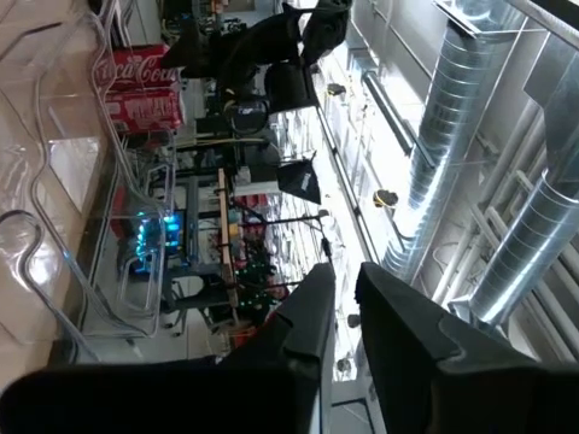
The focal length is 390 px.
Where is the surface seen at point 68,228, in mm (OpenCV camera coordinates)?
(-254, 13, 456)

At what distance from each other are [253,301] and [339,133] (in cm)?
246.7

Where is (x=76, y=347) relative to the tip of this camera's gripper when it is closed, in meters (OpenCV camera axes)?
(-0.228, 0.113, 0.291)

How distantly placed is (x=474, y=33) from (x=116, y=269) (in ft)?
9.266

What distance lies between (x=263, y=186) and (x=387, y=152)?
4.753ft

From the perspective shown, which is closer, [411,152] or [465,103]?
[465,103]

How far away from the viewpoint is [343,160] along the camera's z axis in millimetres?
4840

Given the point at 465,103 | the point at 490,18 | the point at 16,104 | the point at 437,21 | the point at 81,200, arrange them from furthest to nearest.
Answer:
the point at 437,21, the point at 465,103, the point at 490,18, the point at 81,200, the point at 16,104

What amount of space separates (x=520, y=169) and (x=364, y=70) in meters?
2.300

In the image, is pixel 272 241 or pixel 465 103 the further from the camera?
pixel 272 241

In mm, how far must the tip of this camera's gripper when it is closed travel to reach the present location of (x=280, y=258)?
4188

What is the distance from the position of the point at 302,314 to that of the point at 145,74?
62.9 cm

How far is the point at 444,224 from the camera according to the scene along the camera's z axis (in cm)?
363.6

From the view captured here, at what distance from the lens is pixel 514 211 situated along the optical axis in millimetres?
2714

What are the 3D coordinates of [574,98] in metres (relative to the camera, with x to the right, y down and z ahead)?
(1.280, -0.533, 1.717)

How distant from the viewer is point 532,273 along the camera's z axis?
7.352 feet

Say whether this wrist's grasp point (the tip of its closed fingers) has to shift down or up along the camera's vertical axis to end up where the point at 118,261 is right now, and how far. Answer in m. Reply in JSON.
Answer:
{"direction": "down", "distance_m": 0.038}

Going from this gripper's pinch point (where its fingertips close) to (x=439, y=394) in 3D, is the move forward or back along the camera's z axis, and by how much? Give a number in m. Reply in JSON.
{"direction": "back", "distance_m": 0.049}

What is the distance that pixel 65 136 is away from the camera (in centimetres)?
47.5

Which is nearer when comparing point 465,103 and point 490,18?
point 490,18

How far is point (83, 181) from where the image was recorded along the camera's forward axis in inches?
20.30

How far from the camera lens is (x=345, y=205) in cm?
458.9

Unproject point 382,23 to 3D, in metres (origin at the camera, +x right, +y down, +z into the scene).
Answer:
(1.008, -2.087, 4.200)

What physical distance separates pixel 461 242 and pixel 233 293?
2.021 metres

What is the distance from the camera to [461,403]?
2.05 inches

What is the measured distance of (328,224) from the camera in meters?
4.562

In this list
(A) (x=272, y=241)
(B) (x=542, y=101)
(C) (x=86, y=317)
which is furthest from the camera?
(A) (x=272, y=241)
